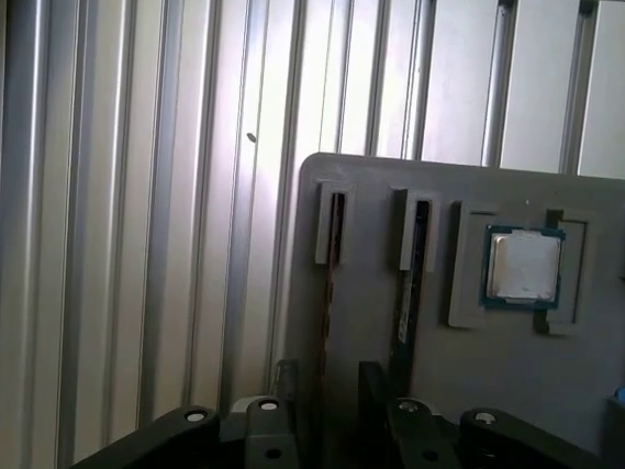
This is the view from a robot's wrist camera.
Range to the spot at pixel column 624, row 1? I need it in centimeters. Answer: The depth is 21.3 cm.
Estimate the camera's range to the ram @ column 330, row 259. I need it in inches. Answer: About 7.8 in from the camera.
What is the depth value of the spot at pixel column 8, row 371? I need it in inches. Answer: It's roughly 8.1 in from the lens.
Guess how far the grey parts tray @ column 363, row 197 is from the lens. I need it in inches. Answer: Its depth is about 8.0 in.
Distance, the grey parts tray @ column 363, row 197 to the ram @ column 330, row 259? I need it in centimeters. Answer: Roughly 3.3 cm in a straight line.
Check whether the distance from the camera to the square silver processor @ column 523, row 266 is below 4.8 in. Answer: No.
